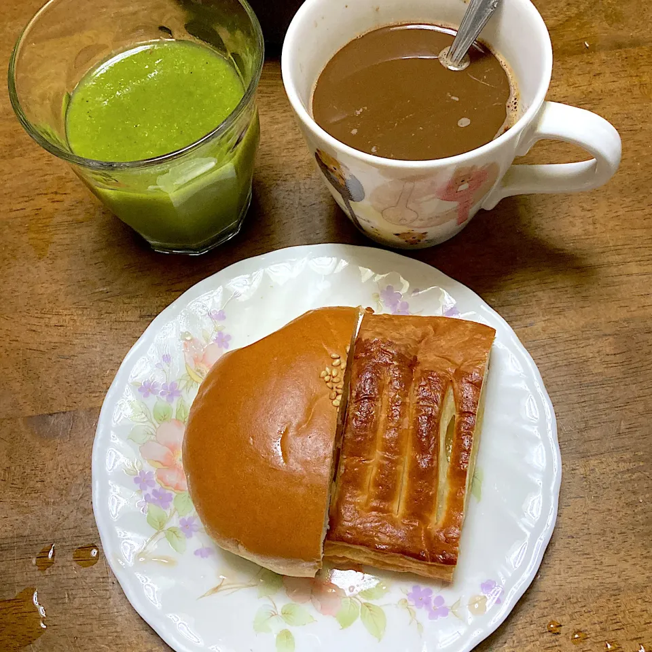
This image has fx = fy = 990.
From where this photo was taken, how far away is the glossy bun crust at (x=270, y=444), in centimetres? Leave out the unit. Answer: 31.4
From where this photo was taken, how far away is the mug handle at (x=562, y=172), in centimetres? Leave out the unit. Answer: 34.2
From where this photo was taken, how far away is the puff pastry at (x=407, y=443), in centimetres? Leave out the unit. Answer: 32.4
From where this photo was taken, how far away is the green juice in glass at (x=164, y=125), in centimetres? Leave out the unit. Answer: 35.6
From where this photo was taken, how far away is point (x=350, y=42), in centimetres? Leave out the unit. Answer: 34.3
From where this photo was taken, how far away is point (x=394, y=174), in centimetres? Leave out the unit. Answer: 31.0
